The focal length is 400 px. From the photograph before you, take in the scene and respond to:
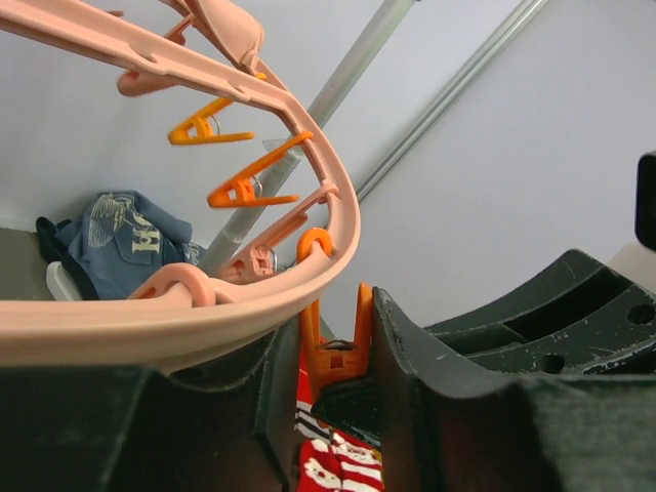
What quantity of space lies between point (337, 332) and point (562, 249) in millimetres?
530

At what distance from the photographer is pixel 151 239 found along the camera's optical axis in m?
0.592

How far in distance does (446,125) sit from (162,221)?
0.658 m

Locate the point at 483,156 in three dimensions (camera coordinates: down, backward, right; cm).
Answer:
(-19.7, -87.0, 32.7)

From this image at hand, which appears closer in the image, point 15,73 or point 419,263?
point 15,73

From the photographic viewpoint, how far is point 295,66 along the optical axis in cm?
65.1

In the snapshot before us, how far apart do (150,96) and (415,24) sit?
1.615ft

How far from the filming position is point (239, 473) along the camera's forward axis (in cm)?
4.7

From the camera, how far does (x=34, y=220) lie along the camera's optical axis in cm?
56.5

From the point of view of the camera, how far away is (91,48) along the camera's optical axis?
12.3cm

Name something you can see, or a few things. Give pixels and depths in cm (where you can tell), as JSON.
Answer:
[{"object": "sock", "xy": [334, 466], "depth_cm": 57.0}, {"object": "ring", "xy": [205, 318]}, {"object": "orange clip peg", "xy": [338, 354], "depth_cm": 13.4}]

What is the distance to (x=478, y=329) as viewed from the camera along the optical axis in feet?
0.523

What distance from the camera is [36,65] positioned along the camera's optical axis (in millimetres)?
455

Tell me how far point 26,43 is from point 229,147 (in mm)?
306

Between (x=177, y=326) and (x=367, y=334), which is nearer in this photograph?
(x=177, y=326)

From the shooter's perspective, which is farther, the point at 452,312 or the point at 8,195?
the point at 452,312

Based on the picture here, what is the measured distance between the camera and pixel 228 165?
2.363 feet

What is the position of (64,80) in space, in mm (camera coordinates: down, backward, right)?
(-202, -481, -327)
